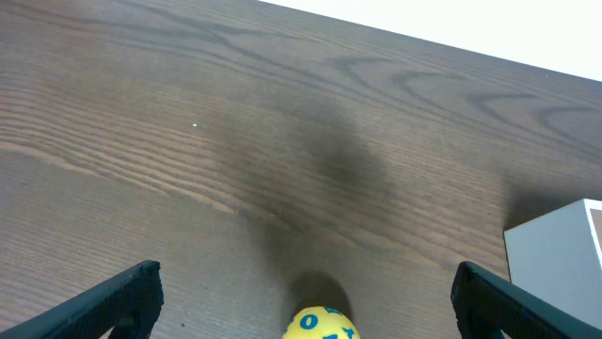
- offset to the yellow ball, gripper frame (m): right 0.013, down 0.137, forward 0.088
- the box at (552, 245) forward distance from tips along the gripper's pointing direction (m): 0.148
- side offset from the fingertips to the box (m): right 0.227
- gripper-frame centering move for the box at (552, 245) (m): right 0.227, down 0.111
